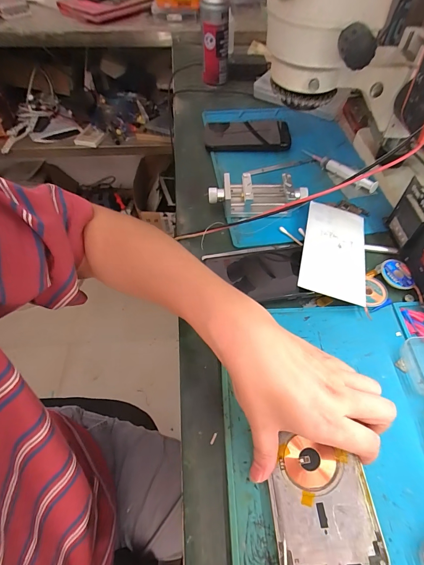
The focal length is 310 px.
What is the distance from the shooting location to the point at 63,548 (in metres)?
0.277

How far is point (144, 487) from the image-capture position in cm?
42.2

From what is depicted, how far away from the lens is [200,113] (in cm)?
62.3

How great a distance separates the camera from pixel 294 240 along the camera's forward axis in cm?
41.4

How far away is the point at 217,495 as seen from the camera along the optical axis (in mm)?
238

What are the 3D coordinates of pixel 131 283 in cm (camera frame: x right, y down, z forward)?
(-7.3, 0.4, 29.0)

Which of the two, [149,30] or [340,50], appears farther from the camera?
[149,30]

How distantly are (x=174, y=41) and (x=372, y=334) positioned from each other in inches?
32.82

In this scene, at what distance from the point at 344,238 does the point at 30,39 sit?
81.4cm

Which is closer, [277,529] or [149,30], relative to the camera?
[277,529]

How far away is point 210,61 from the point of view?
64.1 cm

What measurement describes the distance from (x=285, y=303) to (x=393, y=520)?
0.227 m

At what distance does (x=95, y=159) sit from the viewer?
1381 mm

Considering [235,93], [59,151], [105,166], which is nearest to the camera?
[235,93]

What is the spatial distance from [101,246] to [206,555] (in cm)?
27.2

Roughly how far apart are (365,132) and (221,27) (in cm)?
31.3

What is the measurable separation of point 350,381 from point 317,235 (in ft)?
0.720

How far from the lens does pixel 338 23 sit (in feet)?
1.045

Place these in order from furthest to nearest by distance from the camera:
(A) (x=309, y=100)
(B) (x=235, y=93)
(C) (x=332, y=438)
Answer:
(B) (x=235, y=93)
(A) (x=309, y=100)
(C) (x=332, y=438)

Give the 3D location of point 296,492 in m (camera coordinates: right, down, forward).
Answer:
(0.069, 0.173, 0.229)

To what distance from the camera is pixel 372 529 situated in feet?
0.647

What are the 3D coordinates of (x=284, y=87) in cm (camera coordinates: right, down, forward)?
(9.0, -23.2, 39.3)

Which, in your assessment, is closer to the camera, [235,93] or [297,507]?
[297,507]
